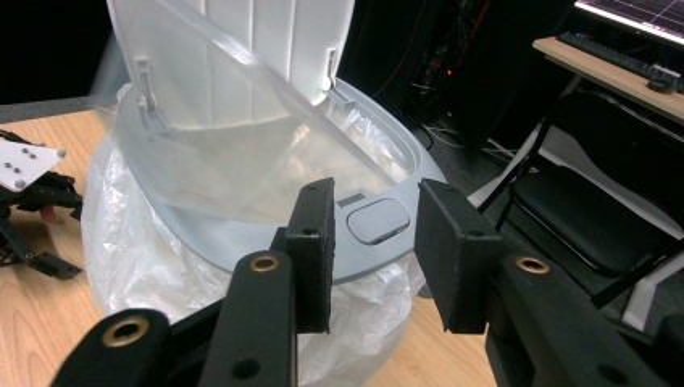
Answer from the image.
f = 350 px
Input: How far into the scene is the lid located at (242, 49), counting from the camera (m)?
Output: 0.238 metres
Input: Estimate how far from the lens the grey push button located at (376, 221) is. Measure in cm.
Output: 18.8 centimetres
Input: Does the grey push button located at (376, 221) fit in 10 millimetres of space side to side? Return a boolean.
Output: false
